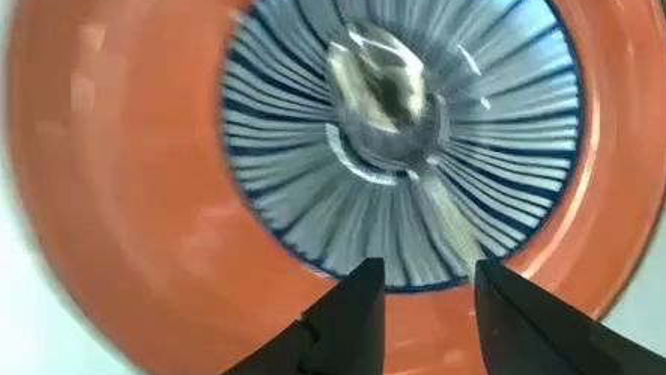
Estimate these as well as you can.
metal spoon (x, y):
(378, 86)
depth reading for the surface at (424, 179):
7.9 inches
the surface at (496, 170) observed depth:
7.2 inches
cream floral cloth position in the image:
no cream floral cloth visible
